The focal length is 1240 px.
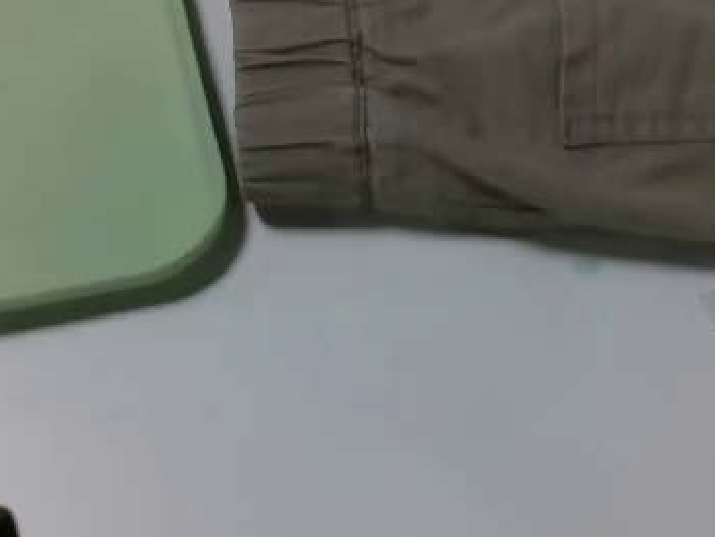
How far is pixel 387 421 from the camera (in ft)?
1.258

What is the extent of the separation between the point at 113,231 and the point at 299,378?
7.7cm

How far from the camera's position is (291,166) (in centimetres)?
39.4

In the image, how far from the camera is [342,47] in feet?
1.362

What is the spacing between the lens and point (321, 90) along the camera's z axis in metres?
0.405

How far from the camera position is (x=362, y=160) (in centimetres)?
39.2

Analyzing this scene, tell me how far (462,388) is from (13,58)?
195 millimetres

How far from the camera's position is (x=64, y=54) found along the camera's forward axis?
44.3 centimetres

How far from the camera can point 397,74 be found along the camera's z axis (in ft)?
1.345

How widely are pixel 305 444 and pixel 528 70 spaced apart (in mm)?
145

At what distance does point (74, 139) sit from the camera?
16.75 inches

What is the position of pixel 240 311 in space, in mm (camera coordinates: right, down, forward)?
(-38, 14, 400)

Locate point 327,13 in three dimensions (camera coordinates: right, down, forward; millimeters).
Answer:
(-10, -86, 421)

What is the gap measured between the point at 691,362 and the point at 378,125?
0.126 m

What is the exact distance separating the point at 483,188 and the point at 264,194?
0.070 m

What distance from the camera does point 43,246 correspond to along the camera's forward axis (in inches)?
15.76

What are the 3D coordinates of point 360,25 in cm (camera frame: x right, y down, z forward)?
(0.1, -8.2, 42.0)

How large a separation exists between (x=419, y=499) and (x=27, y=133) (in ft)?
0.593
